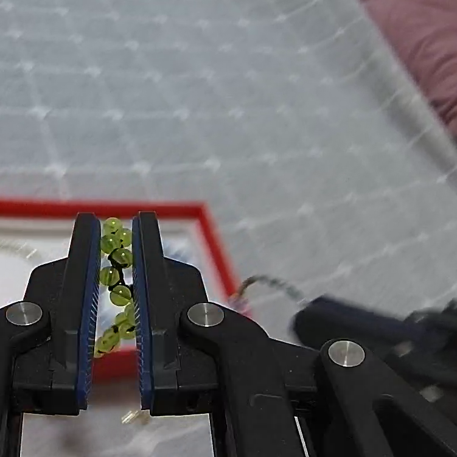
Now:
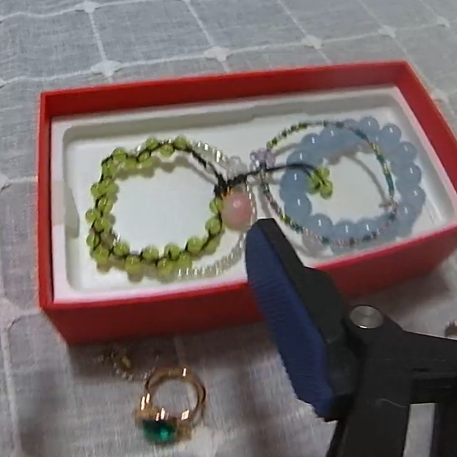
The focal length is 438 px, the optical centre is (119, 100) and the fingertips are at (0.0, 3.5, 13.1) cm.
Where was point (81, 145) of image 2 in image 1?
out of view
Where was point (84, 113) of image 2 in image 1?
out of view
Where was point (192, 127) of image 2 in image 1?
[23, 235]
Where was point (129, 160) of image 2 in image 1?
out of view
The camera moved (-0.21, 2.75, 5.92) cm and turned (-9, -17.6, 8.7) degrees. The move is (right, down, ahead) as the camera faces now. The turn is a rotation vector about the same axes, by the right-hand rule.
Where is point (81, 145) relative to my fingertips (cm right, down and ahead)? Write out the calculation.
In image 1: out of view, so can't triangulate
Depth ≈ 18.0 cm
Right of the camera = (x - centre x) · depth / focal length = (81 - 119) · 18.0 / 438 = -1.6 cm
Down from the camera = (y - centre y) · depth / focal length = (145 - 100) · 18.0 / 438 = 1.8 cm
Offset = (right, down, depth) - fingertips = (-1.6, 1.8, 18.0) - (0.0, 3.5, 13.1) = (-1.6, -1.7, 4.9) cm
Between the fingers? no
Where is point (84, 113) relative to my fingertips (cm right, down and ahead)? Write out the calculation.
In image 1: out of view, so can't triangulate
Depth ≈ 18.3 cm
Right of the camera = (x - centre x) · depth / focal length = (84 - 119) · 18.3 / 438 = -1.5 cm
Down from the camera = (y - centre y) · depth / focal length = (113 - 100) · 18.3 / 438 = 0.5 cm
Offset = (right, down, depth) - fingertips = (-1.5, 0.5, 18.3) - (0.0, 3.5, 13.1) = (-1.5, -3.0, 5.2) cm
Between the fingers? no
